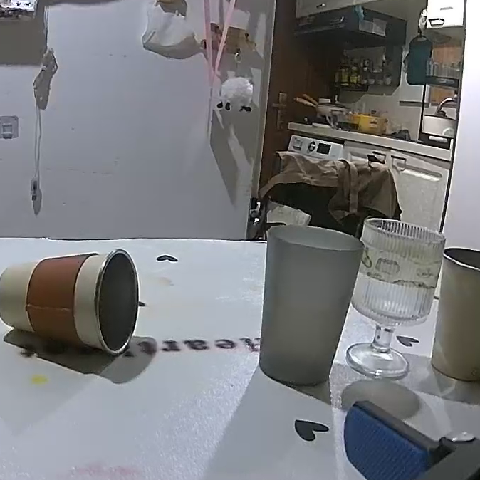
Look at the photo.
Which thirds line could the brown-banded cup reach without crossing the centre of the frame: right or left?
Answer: left
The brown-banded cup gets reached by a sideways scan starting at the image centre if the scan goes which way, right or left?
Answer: left
